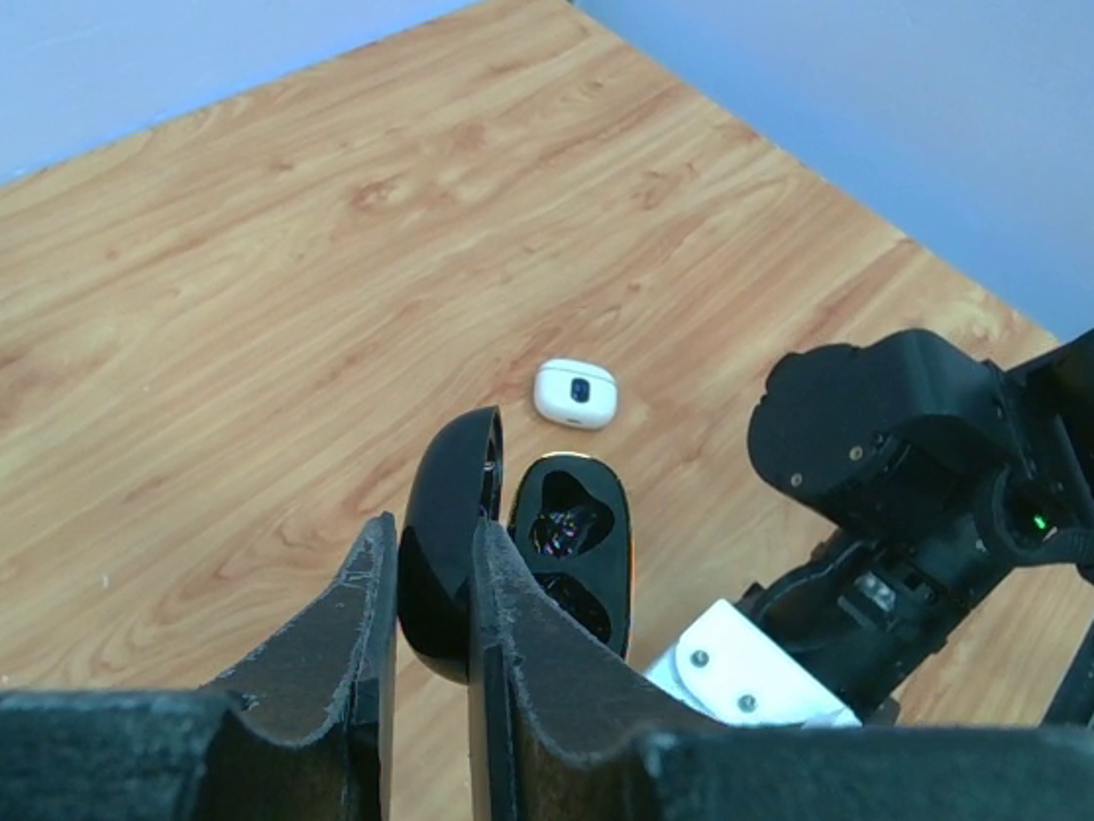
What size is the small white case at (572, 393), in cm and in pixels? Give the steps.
True size ≈ 5.2 cm
Edges: (536, 386), (616, 402)
Size in pixels = sqrt((616 - 536)^2 + (402 - 386)^2) = 82 px
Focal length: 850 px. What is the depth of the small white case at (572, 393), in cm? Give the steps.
Depth = focal length * true size / size in pixels = 850 * 5.2 / 82 = 53.9 cm
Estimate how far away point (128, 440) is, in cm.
48.9
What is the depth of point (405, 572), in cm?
13.8
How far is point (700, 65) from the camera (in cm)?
83.4
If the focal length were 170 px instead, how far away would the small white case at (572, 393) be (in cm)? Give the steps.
Depth = focal length * true size / size in pixels = 170 * 5.2 / 82 = 10.8 cm
